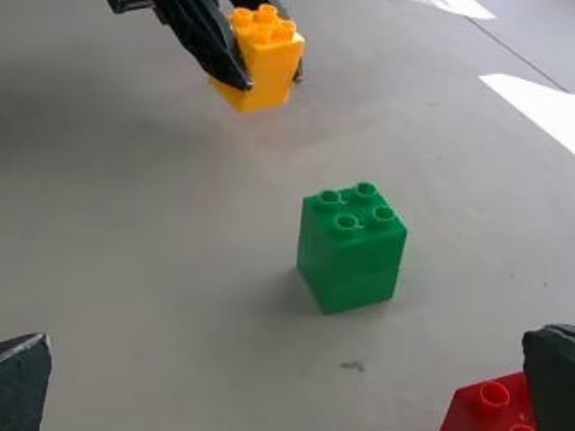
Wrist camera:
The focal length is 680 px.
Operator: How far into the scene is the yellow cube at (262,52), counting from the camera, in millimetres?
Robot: 327 millimetres from the camera.
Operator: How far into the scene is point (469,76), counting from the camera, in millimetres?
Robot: 410 millimetres from the camera.
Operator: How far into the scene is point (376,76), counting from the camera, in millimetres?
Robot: 405 millimetres from the camera.
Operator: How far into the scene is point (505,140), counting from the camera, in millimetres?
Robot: 362 millimetres from the camera.
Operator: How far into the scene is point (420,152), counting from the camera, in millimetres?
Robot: 350 millimetres from the camera.
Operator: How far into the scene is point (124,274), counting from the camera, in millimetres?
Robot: 277 millimetres from the camera.
